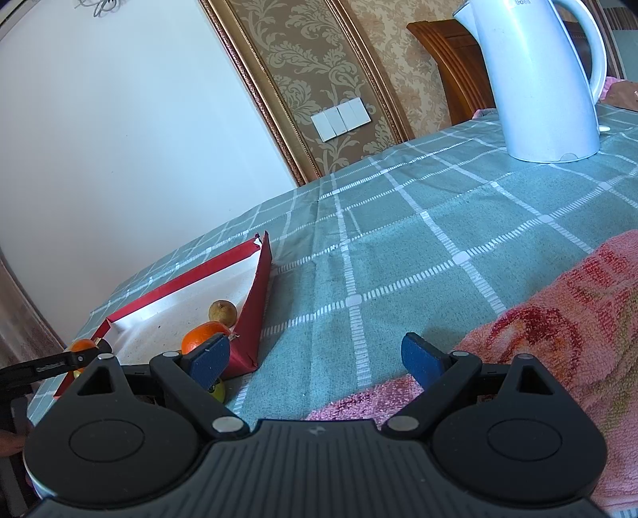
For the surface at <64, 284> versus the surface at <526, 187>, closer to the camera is the surface at <526, 187>.
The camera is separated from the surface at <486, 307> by 158 millimeters.
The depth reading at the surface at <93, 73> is 644 millimeters.
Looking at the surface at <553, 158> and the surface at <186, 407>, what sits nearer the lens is the surface at <186, 407>.
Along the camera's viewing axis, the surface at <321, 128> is 828 millimeters out.
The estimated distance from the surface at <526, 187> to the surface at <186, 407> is 324 millimeters.
